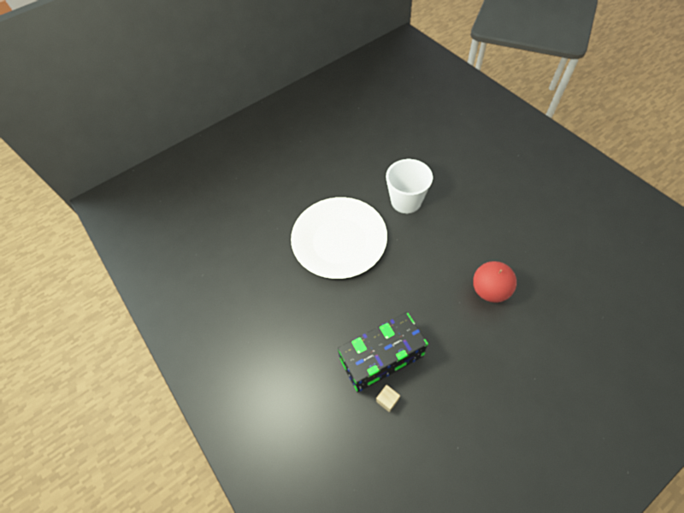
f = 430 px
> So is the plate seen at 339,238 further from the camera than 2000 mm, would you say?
No.
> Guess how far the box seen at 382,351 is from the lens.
697 mm.
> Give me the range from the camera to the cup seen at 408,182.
926 mm.
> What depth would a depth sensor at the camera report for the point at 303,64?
1128 mm.
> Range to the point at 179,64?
925 mm.
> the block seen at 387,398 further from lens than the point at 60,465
No.
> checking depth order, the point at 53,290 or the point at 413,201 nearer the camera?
The point at 413,201.
